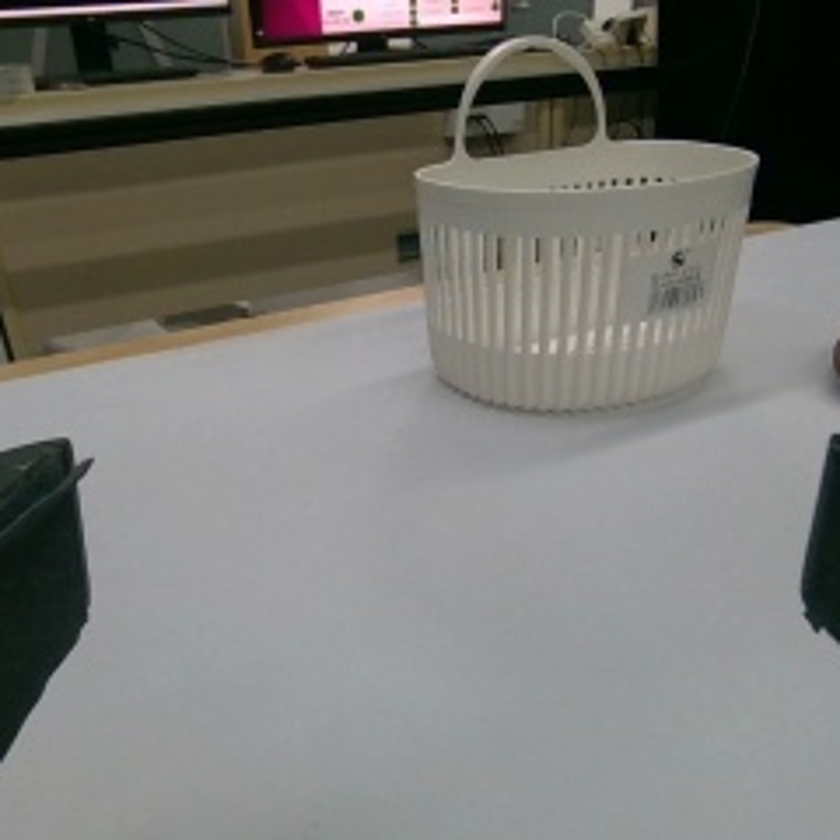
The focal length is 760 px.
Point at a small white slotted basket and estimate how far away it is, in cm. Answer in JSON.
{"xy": [586, 236], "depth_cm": 30.3}
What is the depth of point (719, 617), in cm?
22.2
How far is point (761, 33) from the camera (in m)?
1.328
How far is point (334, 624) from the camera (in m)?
0.232
